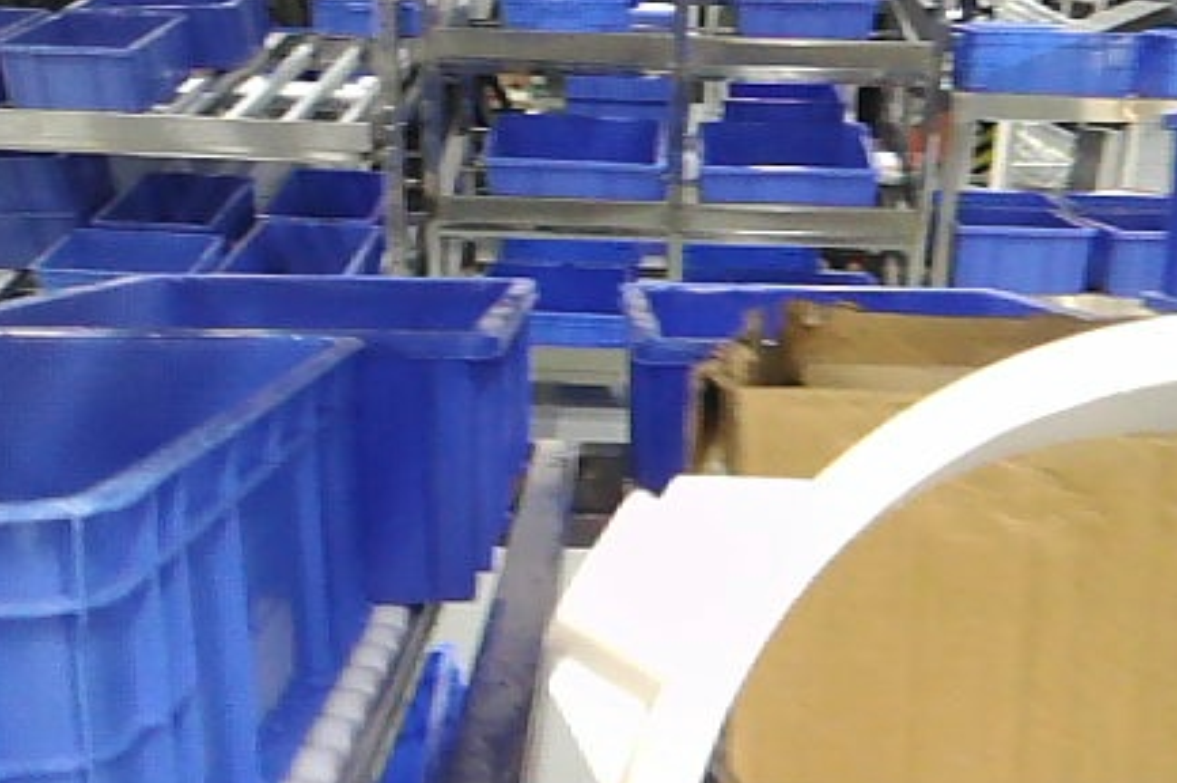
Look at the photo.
**Question:** Kindly provide the distance between the large ribbed blue plastic bin seen at (55, 577) and the blue plastic crate seen at (74, 61). (in m) No need to be exact. Answer in JSON.
**Answer:** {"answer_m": 2.2}

**Question:** What is the true length of the blue plastic crate seen at (74, 61), not its size in pixels? (in m) No need to be exact. Answer in JSON.
**Answer:** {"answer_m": 0.3}

